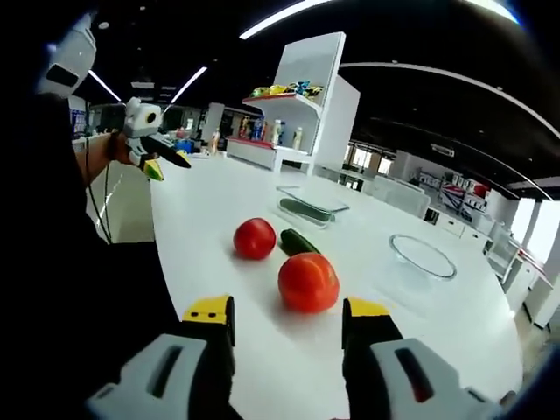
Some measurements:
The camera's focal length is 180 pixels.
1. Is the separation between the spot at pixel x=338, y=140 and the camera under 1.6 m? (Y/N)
N.
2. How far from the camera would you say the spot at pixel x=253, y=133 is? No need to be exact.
Approximately 1.3 m.
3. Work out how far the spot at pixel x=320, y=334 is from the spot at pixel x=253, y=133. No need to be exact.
Approximately 1.4 m.
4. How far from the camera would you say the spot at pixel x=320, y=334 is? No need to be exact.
Approximately 0.2 m.
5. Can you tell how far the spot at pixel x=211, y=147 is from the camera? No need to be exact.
Approximately 1.4 m.
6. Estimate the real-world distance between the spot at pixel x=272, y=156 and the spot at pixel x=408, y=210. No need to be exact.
Approximately 1.0 m.
